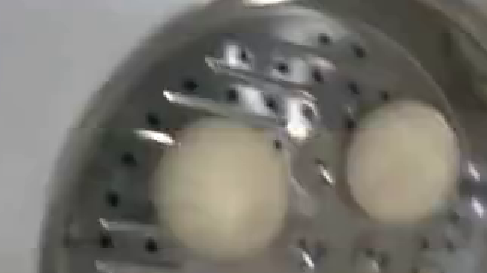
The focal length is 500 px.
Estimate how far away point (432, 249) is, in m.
0.355
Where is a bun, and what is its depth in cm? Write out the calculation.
Location: (224, 185)
Opposite edges: (218, 257), (225, 121)
Size in the image = sqrt((225 - 218)^2 + (257 - 121)^2) = 136 px
Real size ≈ 7.0 cm
Distance from the camera = focal length * real size / size in the image = 500 * 7.0 / 136 = 25.7 cm
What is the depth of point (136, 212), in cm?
27.1
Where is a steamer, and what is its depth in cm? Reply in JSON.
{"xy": [81, 257], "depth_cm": 26.2}
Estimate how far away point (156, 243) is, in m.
0.279
